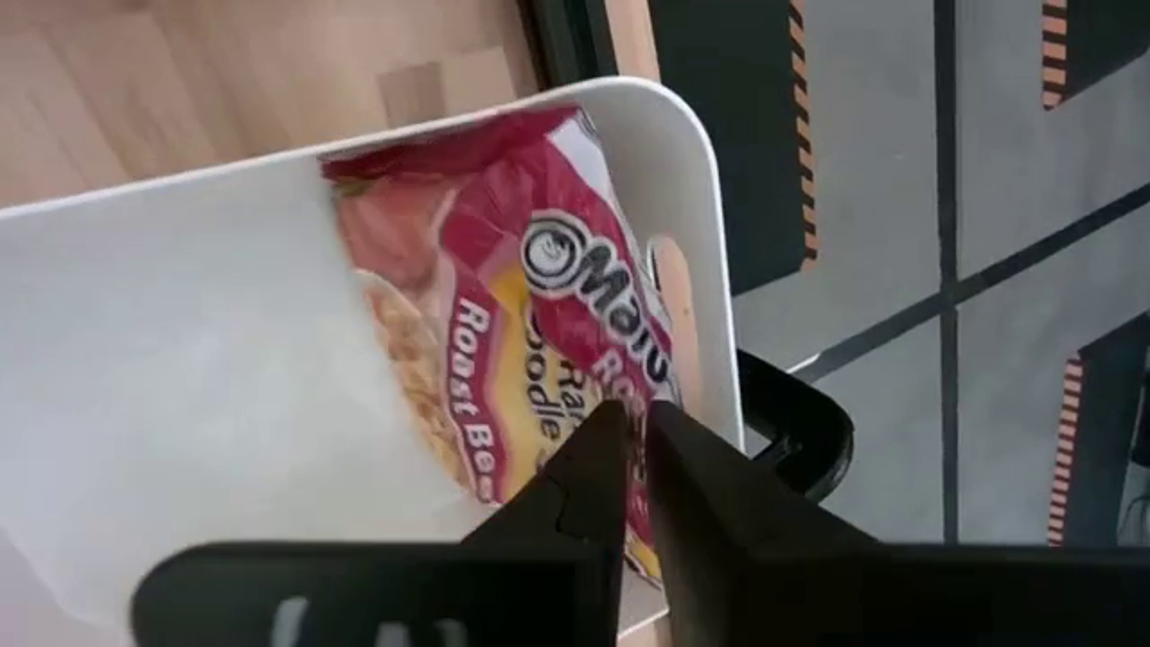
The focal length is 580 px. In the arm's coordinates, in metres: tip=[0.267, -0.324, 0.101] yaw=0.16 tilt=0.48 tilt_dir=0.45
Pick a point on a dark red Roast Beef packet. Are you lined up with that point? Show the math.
Dark red Roast Beef packet: at (521, 342)
Where the gripper would land: (484, 320)
Offset right in the picture ≈ -0.012 m (measured in the arm's xy plane; from this camera angle, the point appears right of the landing spot)
Offset up in the picture ≈ 0.011 m (measured in the arm's xy plane; from this camera angle, the point appears below the landing spot)
Picture right, in the arm's axes = (cos(yaw), sin(yaw)) = (cos(0.16), sin(0.16)) = (0.987, 0.159)
Picture up, in the arm's axes = (-sin(yaw), cos(yaw)) = (-0.159, 0.987)
Move = offset right * picture right + offset up * picture up = -0.012 * (0.987, 0.159) + 0.011 * (-0.159, 0.987) = (-0.014, 0.009) m
New position = tip + move = (0.267, -0.324) + (-0.014, 0.009) = (0.253, -0.315) m
Distance to move = sqrt((-0.014)^2 + 0.009^2) = 0.017 m
Lined up (within 0.02 m)? 0.017 < 0.02, so yes
